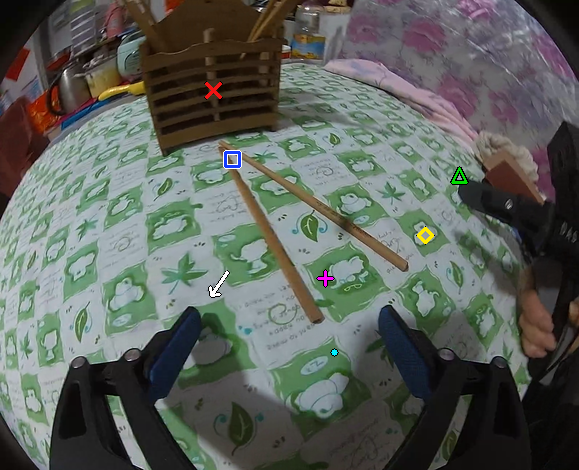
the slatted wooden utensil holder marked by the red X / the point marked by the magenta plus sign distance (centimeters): 20.9
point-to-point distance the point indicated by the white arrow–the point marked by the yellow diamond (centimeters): 17.4
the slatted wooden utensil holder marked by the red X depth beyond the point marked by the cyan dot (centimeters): 6.5
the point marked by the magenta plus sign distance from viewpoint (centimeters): 13.9
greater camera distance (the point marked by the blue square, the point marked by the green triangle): point marked by the green triangle
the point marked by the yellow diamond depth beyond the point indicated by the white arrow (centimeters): 4.2
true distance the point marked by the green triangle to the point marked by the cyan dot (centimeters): 29.1
